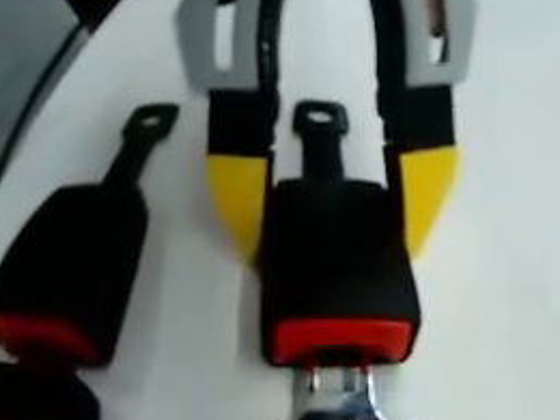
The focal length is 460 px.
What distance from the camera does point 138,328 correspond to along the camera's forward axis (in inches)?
6.43

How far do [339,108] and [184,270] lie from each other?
0.394 feet

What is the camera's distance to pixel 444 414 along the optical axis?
0.451 ft

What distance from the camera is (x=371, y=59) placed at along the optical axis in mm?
294

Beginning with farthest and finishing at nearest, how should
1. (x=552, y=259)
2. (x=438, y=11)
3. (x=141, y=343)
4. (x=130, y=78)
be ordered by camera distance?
(x=130, y=78) → (x=552, y=259) → (x=141, y=343) → (x=438, y=11)

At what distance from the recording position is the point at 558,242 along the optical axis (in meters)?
0.188

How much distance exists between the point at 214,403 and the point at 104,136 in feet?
0.545

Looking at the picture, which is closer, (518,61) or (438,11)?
(438,11)

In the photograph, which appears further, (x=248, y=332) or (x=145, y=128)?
(x=145, y=128)

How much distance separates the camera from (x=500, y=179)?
0.708 feet

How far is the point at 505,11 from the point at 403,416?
404 mm

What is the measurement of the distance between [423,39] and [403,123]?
2.9cm

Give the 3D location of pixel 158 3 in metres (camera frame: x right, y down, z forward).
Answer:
(-0.113, -0.192, 0.379)

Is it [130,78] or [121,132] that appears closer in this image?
[121,132]

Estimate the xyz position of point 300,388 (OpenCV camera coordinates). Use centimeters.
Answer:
(0.6, 6.0, 14.6)

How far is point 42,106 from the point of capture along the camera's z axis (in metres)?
0.282

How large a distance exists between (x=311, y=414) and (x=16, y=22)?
0.332 m

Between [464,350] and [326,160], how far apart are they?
0.334 feet

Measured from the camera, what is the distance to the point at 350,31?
0.323m

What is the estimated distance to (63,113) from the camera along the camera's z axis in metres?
0.265

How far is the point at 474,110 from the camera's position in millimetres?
256

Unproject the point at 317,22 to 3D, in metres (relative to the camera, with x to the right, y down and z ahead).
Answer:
(0.026, -0.146, 0.332)

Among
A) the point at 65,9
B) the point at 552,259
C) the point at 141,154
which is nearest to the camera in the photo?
the point at 552,259
